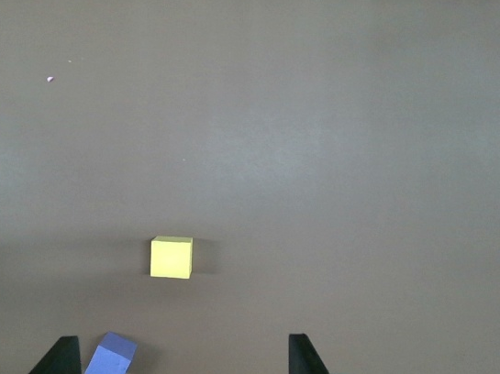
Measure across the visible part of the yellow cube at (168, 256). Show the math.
Actual span ~ 6.4 cm
Opposite edges: (151, 256), (191, 258)
Apparent span = sqrt((191 - 151)**2 + (258 - 256)**2) = 40 px
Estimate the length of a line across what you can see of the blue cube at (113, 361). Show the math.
Actual span ~ 6.1 cm
Opposite edges: (95, 352), (127, 368)
Apparent span = sqrt((127 - 95)**2 + (368 - 352)**2) = 36 px
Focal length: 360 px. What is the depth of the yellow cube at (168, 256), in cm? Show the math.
Depth = focal length * actual span / apparent span = 360 * 6.4 / 40 = 57.6 cm
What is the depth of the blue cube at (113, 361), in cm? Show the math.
Depth = focal length * actual span / apparent span = 360 * 6.1 / 36 = 61.0 cm
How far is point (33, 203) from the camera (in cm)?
62.6
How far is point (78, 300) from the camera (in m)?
0.64
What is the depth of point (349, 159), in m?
0.61
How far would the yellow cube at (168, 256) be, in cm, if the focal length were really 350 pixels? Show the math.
Depth = focal length * actual span / apparent span = 350 * 6.4 / 40 = 56.0 cm
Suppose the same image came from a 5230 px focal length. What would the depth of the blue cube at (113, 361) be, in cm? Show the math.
Depth = focal length * actual span / apparent span = 5230 * 6.1 / 36 = 886.2 cm
